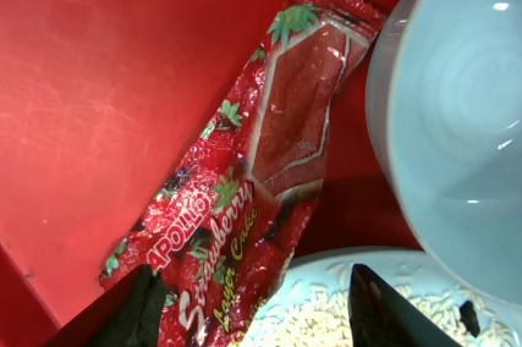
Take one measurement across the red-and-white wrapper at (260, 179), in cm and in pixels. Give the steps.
Real span ≈ 4.7 cm
Edges: (200, 138), (311, 214)
Span in pixels = √((311 - 200)² + (214 - 138)²) = 135 px
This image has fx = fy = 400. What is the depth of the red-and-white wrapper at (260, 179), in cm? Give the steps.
Depth = focal length × real span / span in pixels = 400 × 4.7 / 135 = 13.9 cm
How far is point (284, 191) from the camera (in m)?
0.13
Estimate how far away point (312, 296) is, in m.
0.15
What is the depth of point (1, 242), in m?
0.15
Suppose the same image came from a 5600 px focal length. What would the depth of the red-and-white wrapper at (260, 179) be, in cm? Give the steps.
Depth = focal length × real span / span in pixels = 5600 × 4.7 / 135 = 195.0 cm
